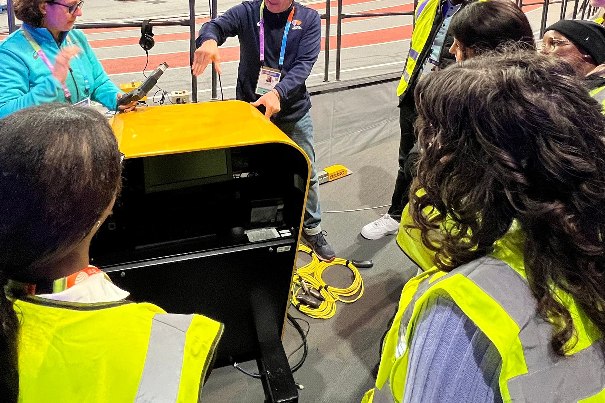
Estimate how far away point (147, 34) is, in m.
3.143
